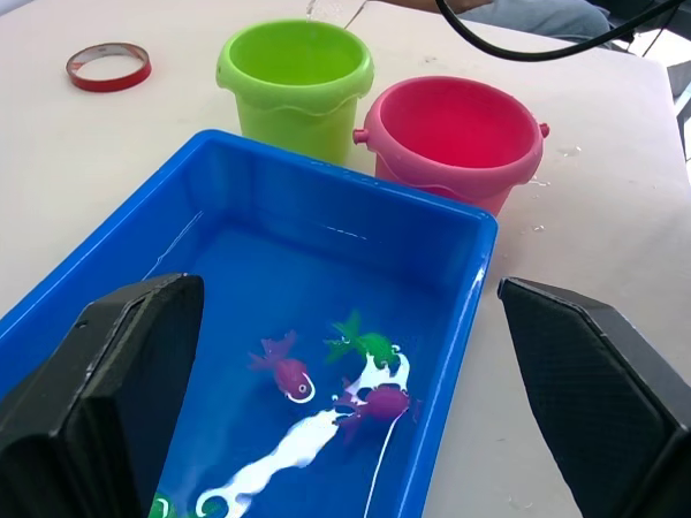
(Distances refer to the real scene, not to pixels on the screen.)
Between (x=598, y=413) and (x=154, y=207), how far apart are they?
0.778ft

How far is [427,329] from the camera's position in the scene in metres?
0.272

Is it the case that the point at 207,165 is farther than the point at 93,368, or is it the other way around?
the point at 207,165

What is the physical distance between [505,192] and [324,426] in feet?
0.596

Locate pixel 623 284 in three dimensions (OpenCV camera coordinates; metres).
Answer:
(0.205, 0.019, 0.333)

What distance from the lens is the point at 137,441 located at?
6.3cm

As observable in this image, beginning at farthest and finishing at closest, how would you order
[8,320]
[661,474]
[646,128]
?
1. [646,128]
2. [8,320]
3. [661,474]

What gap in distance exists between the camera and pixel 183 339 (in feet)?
0.273

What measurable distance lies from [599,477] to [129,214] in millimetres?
230

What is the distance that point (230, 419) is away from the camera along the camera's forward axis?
0.229 m

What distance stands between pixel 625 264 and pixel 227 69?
1.066 ft

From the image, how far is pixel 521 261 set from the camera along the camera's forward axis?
332 mm

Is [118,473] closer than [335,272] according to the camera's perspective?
Yes

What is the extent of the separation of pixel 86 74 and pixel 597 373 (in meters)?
0.554

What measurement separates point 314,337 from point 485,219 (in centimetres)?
11.7

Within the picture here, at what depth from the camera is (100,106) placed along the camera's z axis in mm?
438

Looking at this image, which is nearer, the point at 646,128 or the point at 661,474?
the point at 661,474

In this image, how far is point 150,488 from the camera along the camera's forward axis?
68mm

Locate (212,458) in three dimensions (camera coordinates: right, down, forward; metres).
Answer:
(-0.065, 0.096, 0.217)

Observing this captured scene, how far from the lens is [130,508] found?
0.064m

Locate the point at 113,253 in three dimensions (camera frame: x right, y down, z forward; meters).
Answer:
(-0.119, -0.003, 0.230)

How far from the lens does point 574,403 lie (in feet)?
0.236

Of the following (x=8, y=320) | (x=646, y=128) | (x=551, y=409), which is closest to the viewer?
(x=551, y=409)
